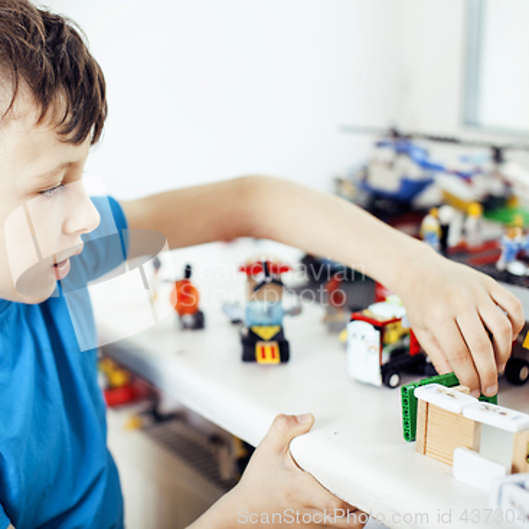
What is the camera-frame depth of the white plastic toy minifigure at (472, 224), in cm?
72.9
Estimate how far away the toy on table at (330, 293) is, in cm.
63.5
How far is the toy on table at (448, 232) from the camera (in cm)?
64.7
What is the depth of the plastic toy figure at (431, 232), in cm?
67.8
